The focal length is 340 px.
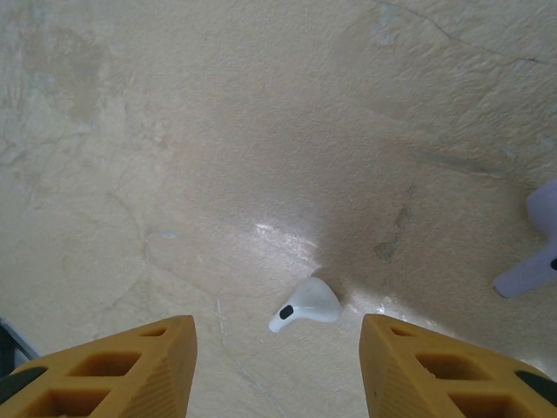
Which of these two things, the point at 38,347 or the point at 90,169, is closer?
the point at 90,169

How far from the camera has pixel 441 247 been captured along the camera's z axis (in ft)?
0.326

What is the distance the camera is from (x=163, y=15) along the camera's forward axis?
13.5 centimetres

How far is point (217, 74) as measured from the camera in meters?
0.127

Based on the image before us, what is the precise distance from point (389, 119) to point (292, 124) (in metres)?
0.032

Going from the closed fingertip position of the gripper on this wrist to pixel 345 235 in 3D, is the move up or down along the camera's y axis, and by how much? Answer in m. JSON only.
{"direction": "up", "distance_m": 0.024}

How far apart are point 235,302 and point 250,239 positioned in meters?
0.030

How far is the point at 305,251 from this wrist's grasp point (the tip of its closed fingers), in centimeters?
3.5

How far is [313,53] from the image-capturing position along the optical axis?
108 millimetres

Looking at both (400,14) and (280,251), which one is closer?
(400,14)

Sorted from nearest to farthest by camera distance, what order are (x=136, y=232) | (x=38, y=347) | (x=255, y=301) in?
1. (x=255, y=301)
2. (x=136, y=232)
3. (x=38, y=347)

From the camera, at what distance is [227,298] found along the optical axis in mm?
145

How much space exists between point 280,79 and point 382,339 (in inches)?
3.33

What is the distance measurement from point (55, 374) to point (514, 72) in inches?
4.72

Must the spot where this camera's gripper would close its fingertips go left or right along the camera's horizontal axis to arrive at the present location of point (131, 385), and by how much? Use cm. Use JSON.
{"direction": "left", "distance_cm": 2.6}

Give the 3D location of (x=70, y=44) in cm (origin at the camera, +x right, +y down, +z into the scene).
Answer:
(-10.1, -7.9, 16.6)

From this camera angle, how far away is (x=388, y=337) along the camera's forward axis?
7.7 cm

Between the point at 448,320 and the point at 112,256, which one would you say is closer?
the point at 448,320

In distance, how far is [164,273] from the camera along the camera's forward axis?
0.530 feet

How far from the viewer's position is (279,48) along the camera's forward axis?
0.370 ft

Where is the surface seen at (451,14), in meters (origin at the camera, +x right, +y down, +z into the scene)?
(0.045, -0.050, 0.088)

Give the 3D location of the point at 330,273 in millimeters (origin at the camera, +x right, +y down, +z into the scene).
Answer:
(19, 23, 119)

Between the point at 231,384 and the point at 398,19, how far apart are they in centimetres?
15.4

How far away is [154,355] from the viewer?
2.72 inches

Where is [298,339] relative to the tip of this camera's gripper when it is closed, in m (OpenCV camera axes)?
(0.008, 0.016, 0.037)

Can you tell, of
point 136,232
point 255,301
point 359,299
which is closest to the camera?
point 359,299

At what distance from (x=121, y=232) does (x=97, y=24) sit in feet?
0.319
